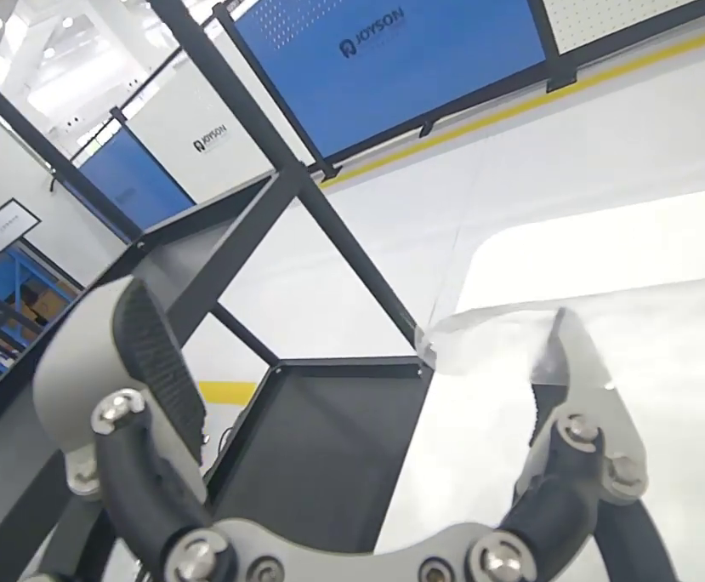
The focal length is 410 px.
As far as I can tell, the point at (224, 320) is 0.7 m from the camera.
As far as I can tell, the point at (129, 180) is 3.0 m from the camera.
As far as I can tell, the point at (372, 40) is 2.0 m from the camera.
As far as I can tell, the point at (687, 15) is 1.5 m from the camera.
As far as I can tell, the point at (322, 280) is 1.8 m from the camera.
As far as I can tell, the point at (286, 129) is 2.5 m from the camera.
